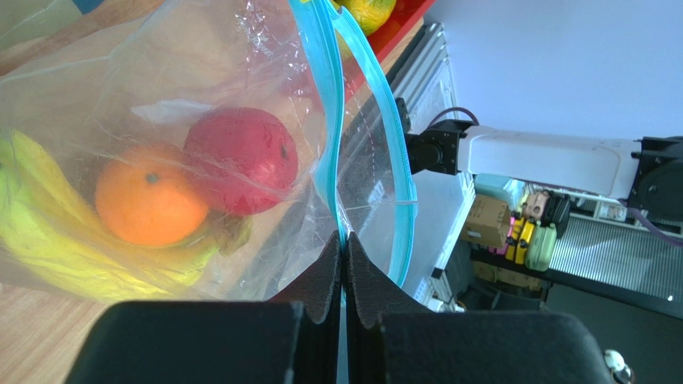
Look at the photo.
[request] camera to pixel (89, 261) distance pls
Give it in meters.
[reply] 0.245 meters
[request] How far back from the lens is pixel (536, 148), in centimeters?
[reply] 41.4 centimeters
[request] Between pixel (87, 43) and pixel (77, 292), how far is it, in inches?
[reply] 7.3 inches
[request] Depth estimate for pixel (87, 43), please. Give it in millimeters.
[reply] 245 millimeters
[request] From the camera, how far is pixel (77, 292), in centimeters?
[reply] 26.5 centimeters
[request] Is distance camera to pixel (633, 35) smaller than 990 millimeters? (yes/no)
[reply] yes
